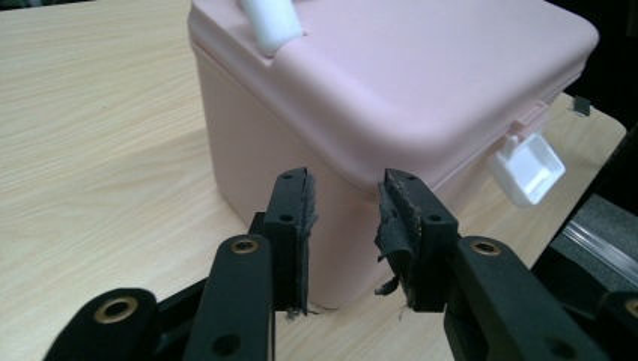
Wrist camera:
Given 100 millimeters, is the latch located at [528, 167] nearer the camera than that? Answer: Nope.
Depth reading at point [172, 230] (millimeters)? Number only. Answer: 237
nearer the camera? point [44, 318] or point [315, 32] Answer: point [315, 32]
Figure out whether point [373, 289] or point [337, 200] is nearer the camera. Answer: point [337, 200]
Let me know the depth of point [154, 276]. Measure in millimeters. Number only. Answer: 213
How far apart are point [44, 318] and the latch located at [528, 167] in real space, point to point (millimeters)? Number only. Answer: 284
